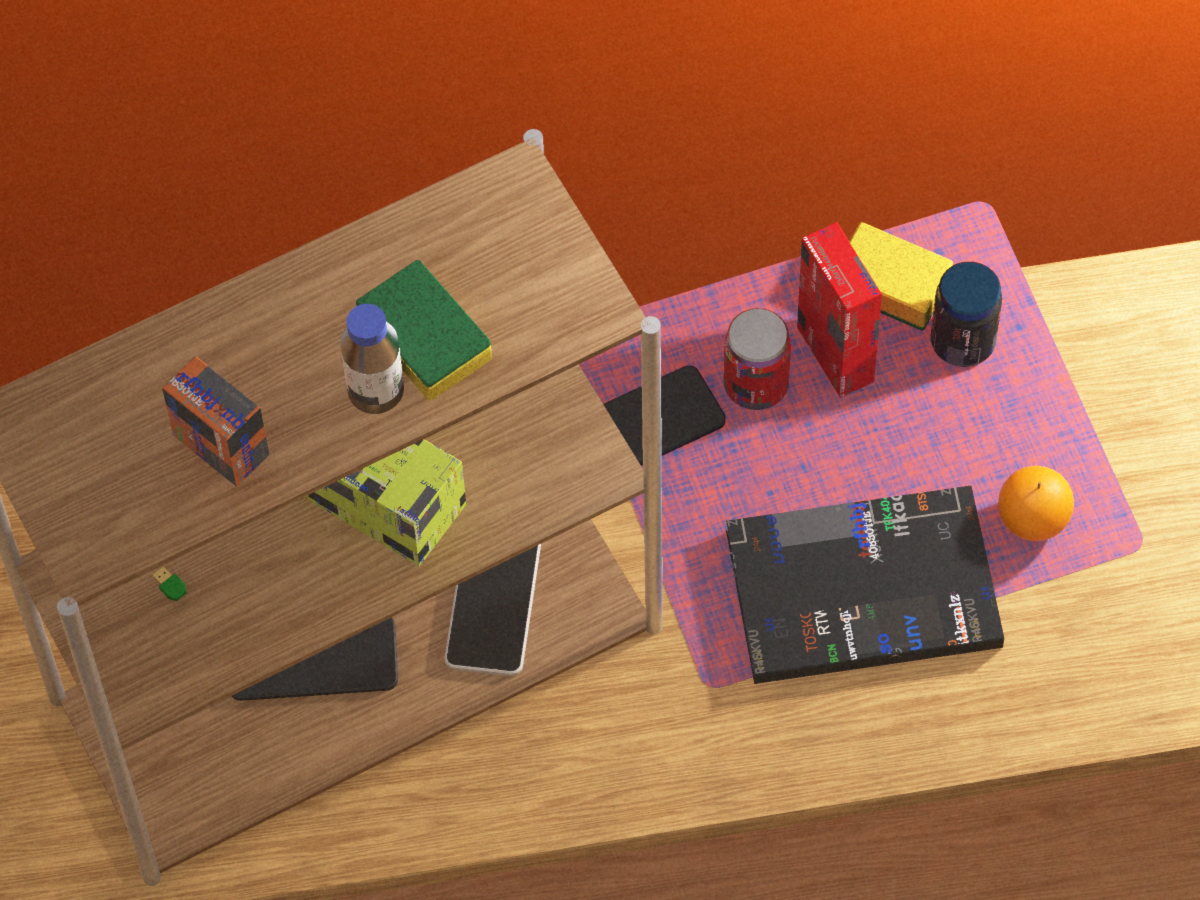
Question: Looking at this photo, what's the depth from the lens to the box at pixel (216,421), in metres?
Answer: Approximately 3.1 meters

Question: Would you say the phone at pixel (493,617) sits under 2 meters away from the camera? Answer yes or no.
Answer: No

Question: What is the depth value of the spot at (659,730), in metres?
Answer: Approximately 3.7 meters

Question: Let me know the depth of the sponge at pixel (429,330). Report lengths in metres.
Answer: Approximately 3.2 meters

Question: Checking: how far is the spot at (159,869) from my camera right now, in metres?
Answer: Approximately 3.6 meters

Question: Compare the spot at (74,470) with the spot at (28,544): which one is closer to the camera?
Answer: The spot at (74,470)

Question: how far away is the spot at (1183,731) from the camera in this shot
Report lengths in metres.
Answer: Approximately 3.7 meters

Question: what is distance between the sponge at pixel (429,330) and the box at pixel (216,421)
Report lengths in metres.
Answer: Approximately 0.2 meters

